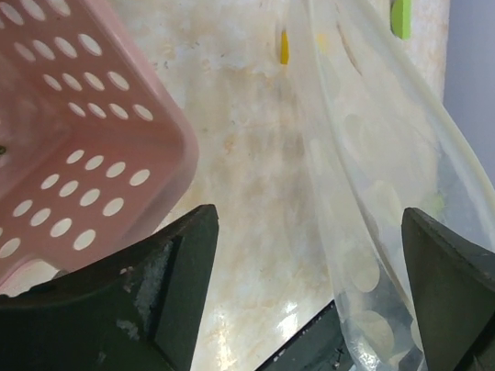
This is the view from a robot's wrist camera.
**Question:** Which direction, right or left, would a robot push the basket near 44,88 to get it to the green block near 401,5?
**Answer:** Right.

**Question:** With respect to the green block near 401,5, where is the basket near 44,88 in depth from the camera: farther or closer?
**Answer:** Closer.

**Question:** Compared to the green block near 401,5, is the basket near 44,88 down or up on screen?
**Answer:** Down.

